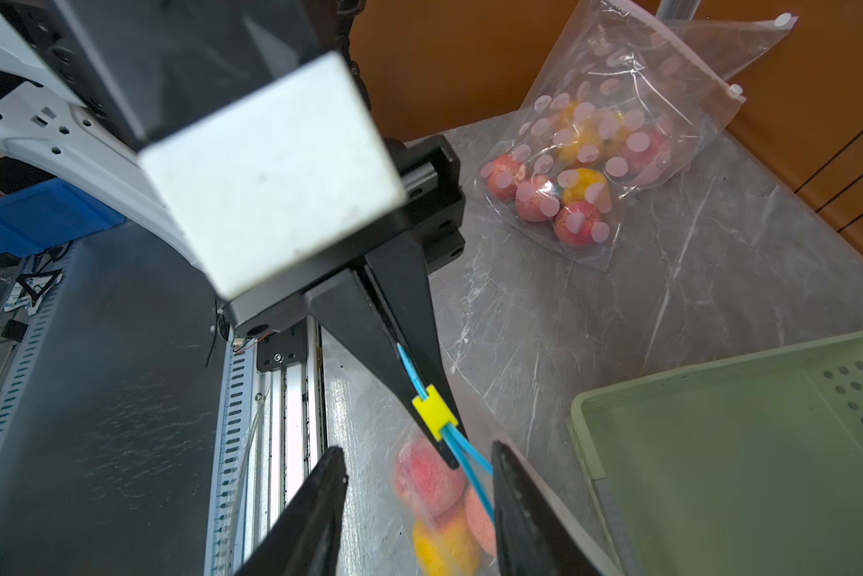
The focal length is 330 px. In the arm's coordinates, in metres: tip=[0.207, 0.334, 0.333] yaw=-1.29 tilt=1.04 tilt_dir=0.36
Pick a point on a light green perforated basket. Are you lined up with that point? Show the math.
Light green perforated basket: pixel (738, 456)
Where the gripper would land, going straight down: (455, 491)
Gap right in the picture ≈ 0.291 m
Gap up in the picture ≈ 0.030 m
Picture right, in the arm's axes = (cos(yaw), sin(yaw)) = (cos(-1.29), sin(-1.29)) = (0.277, -0.961)
Picture up, in the arm's axes = (-sin(yaw), cos(yaw)) = (0.961, 0.277)
Move = gap right · picture right + gap up · picture up = 0.291 · (0.277, -0.961) + 0.030 · (0.961, 0.277) = (0.109, -0.271) m
Goal = tip + move = (0.207, 0.334) + (0.109, -0.271) = (0.316, 0.063) m
Length of the move = √(0.109² + (-0.271)²) = 0.292 m
Lined up (within 0.02 m)? 0.292 ≥ 0.02, so no
